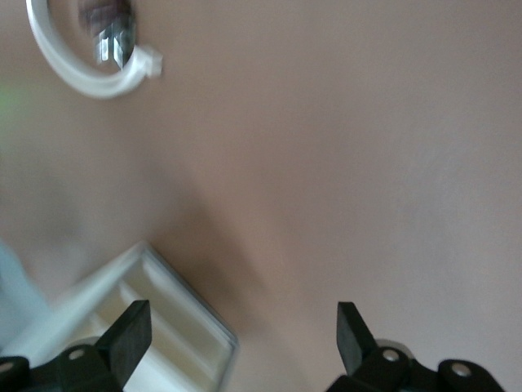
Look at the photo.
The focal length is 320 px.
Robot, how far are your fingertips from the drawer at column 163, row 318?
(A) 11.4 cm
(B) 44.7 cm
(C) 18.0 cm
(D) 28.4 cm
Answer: B
